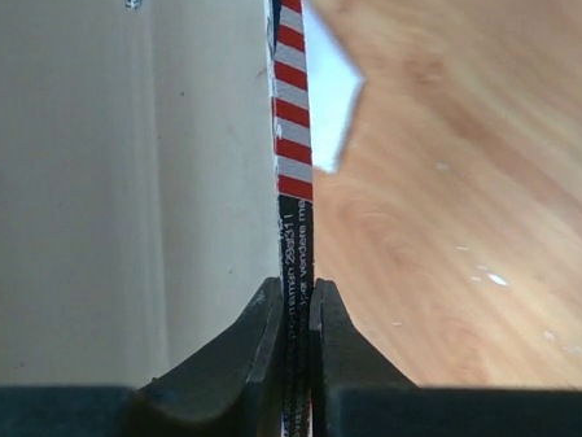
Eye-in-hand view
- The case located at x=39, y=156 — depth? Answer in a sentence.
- The depth is 153 millimeters.
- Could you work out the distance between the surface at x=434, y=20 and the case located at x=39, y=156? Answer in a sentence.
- It comes to 239 millimeters.
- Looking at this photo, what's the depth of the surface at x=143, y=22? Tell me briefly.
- Depth: 164 millimeters.
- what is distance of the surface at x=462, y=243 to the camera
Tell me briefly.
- Around 306 millimeters.
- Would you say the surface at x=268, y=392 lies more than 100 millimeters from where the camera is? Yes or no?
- No
